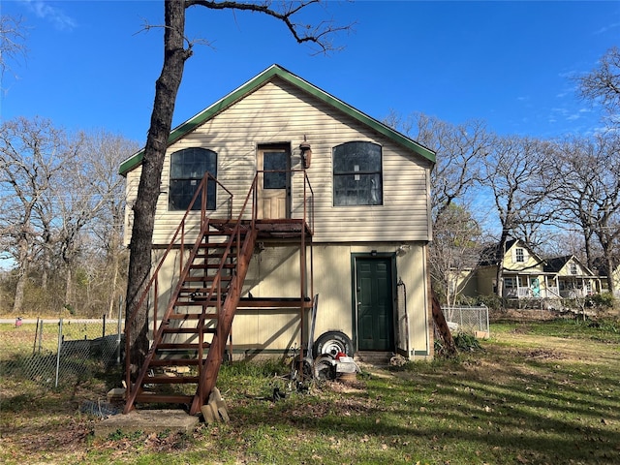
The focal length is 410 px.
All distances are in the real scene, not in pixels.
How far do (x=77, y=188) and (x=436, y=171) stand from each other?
86.0 ft

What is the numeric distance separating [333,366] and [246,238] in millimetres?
2974

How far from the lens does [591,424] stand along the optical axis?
5.71 metres

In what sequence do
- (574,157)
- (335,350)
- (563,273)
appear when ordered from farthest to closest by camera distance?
(563,273)
(574,157)
(335,350)

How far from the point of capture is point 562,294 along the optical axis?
137 ft

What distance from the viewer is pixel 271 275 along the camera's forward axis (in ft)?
32.8

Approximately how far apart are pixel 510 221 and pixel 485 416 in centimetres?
3086

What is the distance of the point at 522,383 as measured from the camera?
26.6 ft

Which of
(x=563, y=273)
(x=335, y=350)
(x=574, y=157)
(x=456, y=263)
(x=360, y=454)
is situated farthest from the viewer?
(x=563, y=273)

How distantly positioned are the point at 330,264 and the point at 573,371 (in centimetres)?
595

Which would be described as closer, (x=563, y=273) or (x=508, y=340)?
(x=508, y=340)

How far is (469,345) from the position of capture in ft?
37.7

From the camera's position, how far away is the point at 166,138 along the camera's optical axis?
777 cm

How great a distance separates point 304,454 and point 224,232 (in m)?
4.92

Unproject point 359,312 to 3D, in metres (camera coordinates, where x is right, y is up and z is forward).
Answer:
(1.19, -1.91, 9.86)

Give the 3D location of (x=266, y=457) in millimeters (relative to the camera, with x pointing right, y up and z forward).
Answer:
(-462, -2414, 4418)

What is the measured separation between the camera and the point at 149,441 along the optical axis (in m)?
4.74

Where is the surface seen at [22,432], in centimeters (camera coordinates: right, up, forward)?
(-358, -249, 514)

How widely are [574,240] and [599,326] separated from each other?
39.2 metres

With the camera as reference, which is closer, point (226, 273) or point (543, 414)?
point (543, 414)

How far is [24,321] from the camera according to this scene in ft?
70.3

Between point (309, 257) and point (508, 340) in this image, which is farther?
point (508, 340)

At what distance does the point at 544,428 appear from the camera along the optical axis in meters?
5.55
